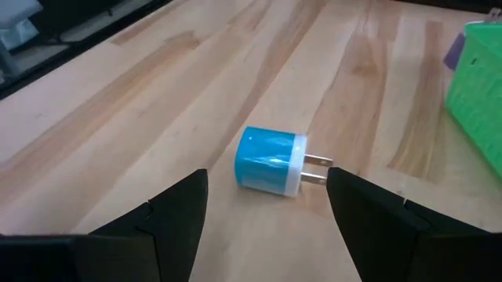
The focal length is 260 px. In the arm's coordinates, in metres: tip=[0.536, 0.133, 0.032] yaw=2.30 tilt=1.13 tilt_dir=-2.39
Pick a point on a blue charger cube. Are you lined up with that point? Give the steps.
Blue charger cube: at (270, 170)
Spot straight below the gripper: (274, 223)
Gap right in the image ≈ -0.002 m
Gap up in the image ≈ 0.016 m
Image right, in the arm's axes = (cos(yaw), sin(yaw)) = (cos(2.30), sin(2.30)) = (-0.666, 0.746)
Image up, in the arm's axes = (-sin(yaw), cos(yaw)) = (-0.746, -0.666)
Move = gap right × image right + gap up × image up = -0.002 × (-0.666, 0.746) + 0.016 × (-0.746, -0.666) = (-0.011, -0.012) m
Goal = tip + move = (0.536, 0.133) + (-0.011, -0.012) = (0.525, 0.121) m
Distance to move = √((-0.011)² + (-0.012)²) = 0.016 m
Lined up (within 0.02 m)? 0.016 < 0.02, so yes
